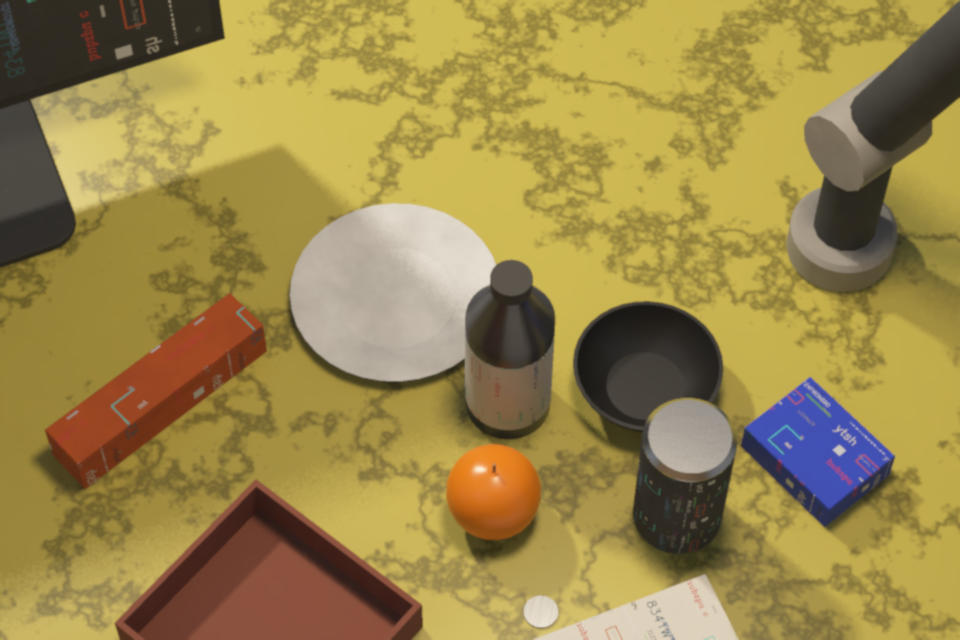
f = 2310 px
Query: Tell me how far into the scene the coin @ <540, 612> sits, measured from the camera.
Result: around 166 centimetres
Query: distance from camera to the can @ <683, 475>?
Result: around 159 centimetres
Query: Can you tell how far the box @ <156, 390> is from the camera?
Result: around 171 centimetres
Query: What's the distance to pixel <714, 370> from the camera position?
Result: around 174 centimetres
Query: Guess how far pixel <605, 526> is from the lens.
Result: around 170 centimetres
